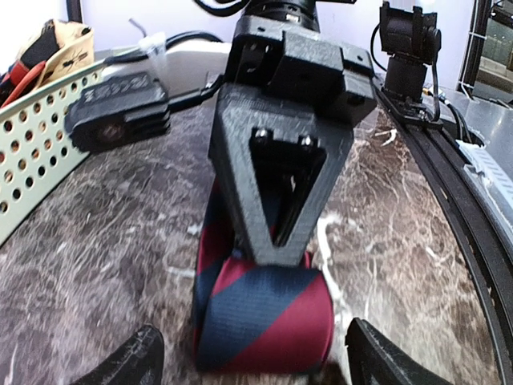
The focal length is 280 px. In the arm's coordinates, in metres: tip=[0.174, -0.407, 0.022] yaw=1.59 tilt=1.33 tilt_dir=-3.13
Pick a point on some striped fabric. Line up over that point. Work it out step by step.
Striped fabric: pixel (264, 317)
Going straight down, the gripper lands at: (256, 339)
Offset right in the picture ≈ 0.002 m
Offset up in the picture ≈ 0.001 m
Picture right, in the arm's axes = (cos(yaw), sin(yaw)) = (cos(1.59), sin(1.59)) = (-0.019, 1.000)
Picture up, in the arm's axes = (-sin(yaw), cos(yaw)) = (-1.000, -0.019)
Move = offset right × picture right + offset up × picture up = 0.002 × (-0.019, 1.000) + 0.001 × (-1.000, -0.019) = (-0.001, 0.002) m
Target = tip + move = (0.174, -0.407) + (-0.001, 0.002) = (0.173, -0.405) m
Length of the move = √((-0.001)² + 0.002²) = 0.002 m
Lined up before moving (within 0.02 m)? 0.002 < 0.02, so yes
